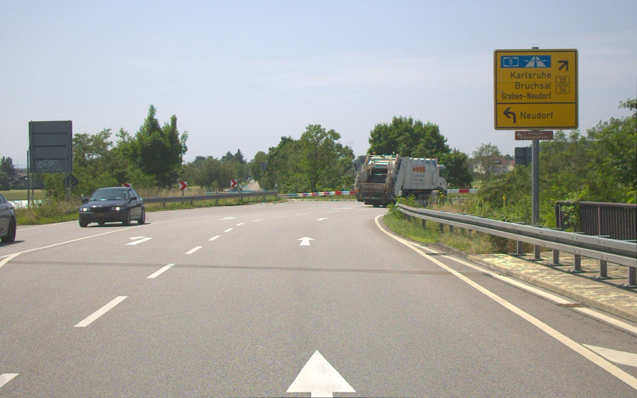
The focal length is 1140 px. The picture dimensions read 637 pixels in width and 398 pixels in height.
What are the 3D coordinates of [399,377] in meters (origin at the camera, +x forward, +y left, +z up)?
(8.79, -0.65, -1.40)

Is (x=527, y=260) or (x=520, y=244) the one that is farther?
(x=520, y=244)

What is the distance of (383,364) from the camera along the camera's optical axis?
934 centimetres

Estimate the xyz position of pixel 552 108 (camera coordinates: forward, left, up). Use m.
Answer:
(24.29, -5.05, 1.84)

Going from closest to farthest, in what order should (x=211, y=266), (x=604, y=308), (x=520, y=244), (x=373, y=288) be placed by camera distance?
(x=604, y=308) < (x=373, y=288) < (x=211, y=266) < (x=520, y=244)

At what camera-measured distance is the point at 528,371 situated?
918cm

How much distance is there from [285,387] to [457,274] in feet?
34.7

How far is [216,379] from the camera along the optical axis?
8.62 m

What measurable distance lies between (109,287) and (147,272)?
2909 millimetres

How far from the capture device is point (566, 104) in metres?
24.2

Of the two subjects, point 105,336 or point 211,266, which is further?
point 211,266

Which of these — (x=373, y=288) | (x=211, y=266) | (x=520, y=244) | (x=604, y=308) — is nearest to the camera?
(x=604, y=308)

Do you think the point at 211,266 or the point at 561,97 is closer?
the point at 211,266

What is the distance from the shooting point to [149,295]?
14.7 meters

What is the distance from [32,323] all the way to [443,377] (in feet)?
16.4

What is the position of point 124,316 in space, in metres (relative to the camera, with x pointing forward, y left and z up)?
(12.47, 2.10, -1.32)

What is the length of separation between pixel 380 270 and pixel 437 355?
9.38 m

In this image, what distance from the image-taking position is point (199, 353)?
32.3 ft

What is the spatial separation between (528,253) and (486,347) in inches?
454

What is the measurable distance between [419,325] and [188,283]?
5.51 metres

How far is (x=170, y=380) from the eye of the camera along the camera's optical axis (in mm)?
8484

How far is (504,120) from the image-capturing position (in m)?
23.8

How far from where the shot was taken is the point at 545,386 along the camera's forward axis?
27.2 ft
